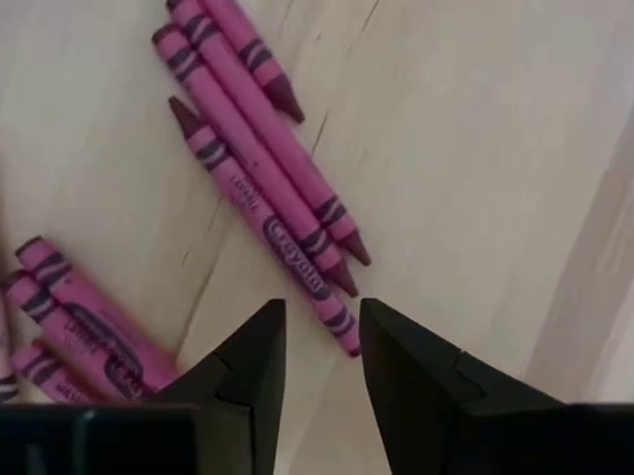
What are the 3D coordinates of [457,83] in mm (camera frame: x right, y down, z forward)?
(44, -49, 138)

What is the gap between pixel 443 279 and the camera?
0.142 meters

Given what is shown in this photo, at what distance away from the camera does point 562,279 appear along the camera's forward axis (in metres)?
0.153

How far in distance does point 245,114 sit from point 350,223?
0.142 ft

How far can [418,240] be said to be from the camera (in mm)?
139

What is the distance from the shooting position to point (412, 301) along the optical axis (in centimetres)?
14.1

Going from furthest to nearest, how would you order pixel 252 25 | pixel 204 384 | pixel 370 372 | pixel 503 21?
1. pixel 503 21
2. pixel 252 25
3. pixel 370 372
4. pixel 204 384

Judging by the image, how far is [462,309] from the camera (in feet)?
0.475

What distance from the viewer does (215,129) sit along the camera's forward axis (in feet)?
0.383

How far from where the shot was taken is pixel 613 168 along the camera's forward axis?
0.154 m

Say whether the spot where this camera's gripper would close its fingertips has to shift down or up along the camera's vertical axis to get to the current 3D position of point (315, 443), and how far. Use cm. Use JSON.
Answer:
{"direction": "down", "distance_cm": 4.7}

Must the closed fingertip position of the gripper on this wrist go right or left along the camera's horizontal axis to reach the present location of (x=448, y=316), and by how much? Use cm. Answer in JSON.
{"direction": "right", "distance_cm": 4.0}

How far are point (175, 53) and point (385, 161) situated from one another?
0.224 feet

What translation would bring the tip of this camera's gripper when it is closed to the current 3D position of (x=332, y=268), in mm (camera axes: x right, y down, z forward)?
(1, -10, 16)

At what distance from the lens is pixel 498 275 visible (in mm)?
147

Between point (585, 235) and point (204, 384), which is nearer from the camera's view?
point (204, 384)

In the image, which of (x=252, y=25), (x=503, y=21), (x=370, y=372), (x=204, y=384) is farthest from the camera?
(x=503, y=21)

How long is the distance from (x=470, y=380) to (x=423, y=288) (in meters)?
0.076

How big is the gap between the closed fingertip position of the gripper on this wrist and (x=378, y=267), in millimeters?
33

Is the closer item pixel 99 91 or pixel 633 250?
pixel 99 91

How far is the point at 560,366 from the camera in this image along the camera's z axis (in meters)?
0.155

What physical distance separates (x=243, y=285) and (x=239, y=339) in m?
0.050

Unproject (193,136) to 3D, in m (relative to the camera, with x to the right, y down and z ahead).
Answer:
(-0.034, -0.028, 0.115)

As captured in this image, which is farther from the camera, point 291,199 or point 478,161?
point 478,161

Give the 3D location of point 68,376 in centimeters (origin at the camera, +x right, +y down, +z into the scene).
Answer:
(-6.8, 3.8, 11.2)

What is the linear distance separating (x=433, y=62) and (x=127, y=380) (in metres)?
0.131
